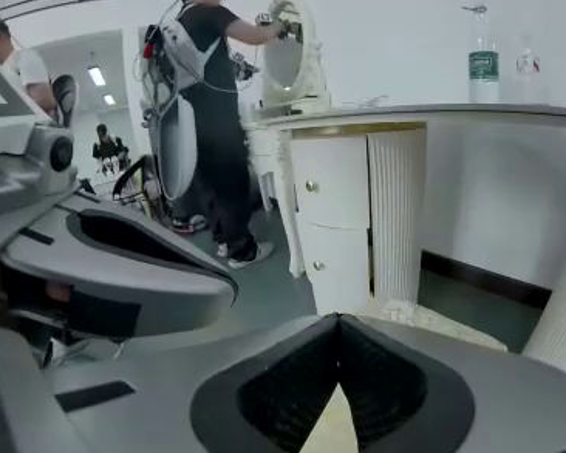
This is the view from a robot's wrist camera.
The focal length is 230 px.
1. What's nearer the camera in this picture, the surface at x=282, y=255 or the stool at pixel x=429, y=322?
the stool at pixel x=429, y=322
